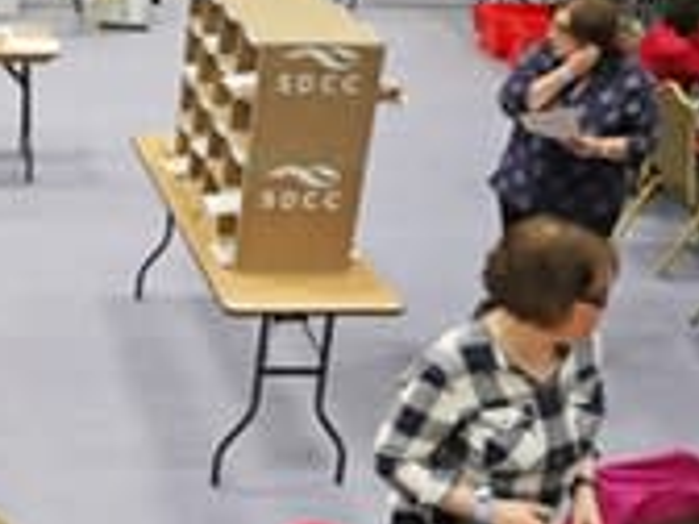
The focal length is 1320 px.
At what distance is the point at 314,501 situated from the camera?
15.4ft

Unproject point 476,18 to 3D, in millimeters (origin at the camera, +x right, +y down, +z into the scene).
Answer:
(952, -2000, 11690)

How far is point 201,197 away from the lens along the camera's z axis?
528cm

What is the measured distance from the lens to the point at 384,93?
16.8 feet

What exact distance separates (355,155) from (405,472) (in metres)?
1.93

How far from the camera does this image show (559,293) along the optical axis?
2666 mm

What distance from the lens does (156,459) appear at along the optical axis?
4.77 m

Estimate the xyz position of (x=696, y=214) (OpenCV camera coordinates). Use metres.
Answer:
(1.52, -0.21, 6.82)

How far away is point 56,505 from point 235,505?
617 millimetres

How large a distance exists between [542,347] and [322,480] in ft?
7.07

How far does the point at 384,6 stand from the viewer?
1237cm

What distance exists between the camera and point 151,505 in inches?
177

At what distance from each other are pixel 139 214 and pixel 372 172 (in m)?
1.57

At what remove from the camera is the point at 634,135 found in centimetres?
496

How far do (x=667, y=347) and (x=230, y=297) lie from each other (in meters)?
2.52

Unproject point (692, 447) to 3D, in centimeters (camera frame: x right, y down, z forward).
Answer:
(122, 70, 547)

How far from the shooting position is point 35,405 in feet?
16.4

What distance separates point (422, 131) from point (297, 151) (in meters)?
4.37
